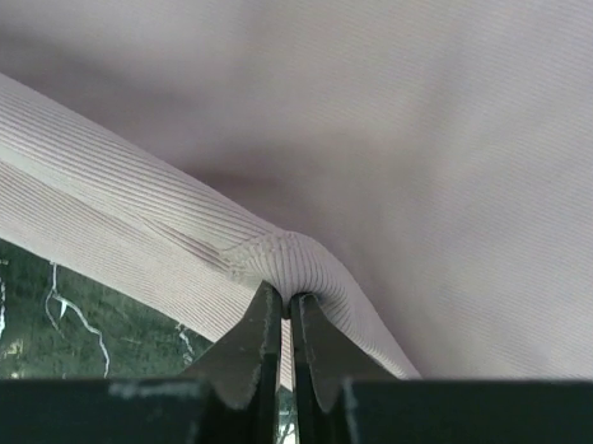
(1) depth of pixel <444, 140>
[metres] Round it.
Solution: Approximately 0.17 metres.
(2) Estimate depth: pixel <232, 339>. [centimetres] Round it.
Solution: I'd say 10 centimetres.
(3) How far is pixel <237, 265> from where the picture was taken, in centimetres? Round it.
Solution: Looks like 15 centimetres.
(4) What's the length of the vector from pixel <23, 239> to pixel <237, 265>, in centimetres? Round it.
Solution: roughly 10 centimetres
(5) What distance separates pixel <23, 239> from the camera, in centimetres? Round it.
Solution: The depth is 19 centimetres.
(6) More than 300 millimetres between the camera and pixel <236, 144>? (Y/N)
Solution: N
